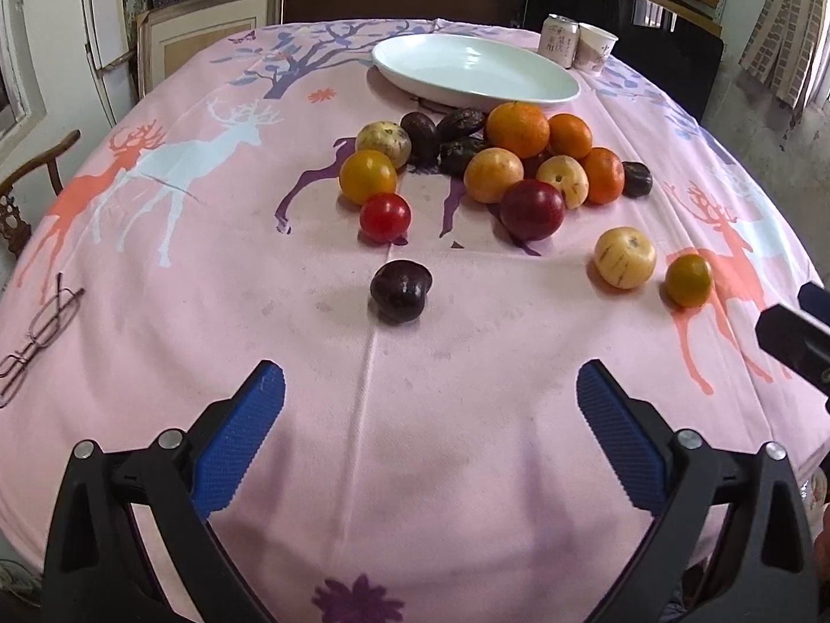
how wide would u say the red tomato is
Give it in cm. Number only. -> 3.1
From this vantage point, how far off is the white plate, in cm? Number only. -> 43.0
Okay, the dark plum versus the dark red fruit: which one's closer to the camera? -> dark plum
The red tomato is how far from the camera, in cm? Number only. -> 20.5
